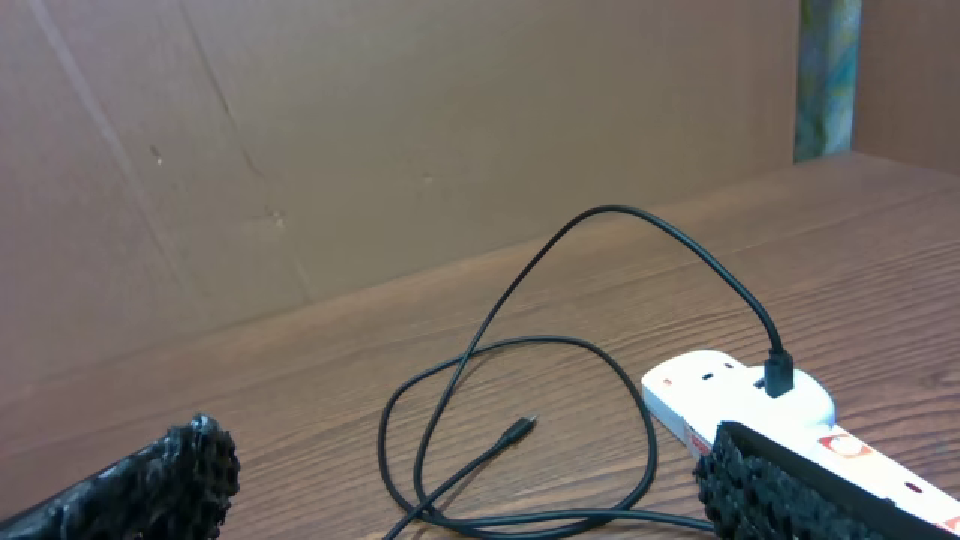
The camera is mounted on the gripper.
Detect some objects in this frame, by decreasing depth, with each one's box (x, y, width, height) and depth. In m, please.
black cable: [384, 416, 152, 124]; 0.339 m
white power strip: [642, 350, 318, 187]; 0.299 m

